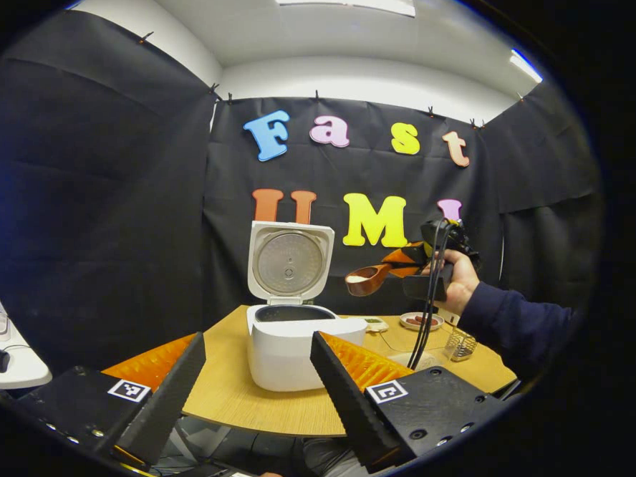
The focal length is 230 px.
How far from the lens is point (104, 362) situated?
42.8cm

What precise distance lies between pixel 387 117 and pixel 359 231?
0.795 m

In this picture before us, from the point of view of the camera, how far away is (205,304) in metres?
1.001

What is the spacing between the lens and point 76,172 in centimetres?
36.2

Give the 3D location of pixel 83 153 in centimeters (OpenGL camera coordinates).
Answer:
(-69.4, 31.0, -36.9)

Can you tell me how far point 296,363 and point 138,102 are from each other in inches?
42.12

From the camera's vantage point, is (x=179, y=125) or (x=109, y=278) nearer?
(x=109, y=278)

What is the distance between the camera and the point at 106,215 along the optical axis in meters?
0.507

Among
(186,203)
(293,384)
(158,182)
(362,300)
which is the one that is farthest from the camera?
(362,300)

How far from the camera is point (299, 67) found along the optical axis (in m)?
1.382

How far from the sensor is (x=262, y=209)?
107.2 cm

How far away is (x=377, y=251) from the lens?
3.614 ft

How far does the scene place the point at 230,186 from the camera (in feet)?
3.431

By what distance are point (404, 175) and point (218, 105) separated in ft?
3.809

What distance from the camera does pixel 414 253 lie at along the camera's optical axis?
46.5 centimetres

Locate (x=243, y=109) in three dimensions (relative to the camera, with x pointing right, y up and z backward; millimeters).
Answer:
(-388, 861, -1092)

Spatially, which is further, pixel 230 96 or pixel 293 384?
pixel 230 96

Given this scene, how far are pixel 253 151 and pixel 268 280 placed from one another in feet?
2.766

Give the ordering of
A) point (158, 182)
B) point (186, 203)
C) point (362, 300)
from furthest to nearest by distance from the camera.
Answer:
point (362, 300) > point (186, 203) > point (158, 182)

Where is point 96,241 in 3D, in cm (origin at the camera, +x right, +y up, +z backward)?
(-69.3, -1.2, -47.2)

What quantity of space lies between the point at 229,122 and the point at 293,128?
369mm

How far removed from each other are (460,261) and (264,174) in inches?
39.63
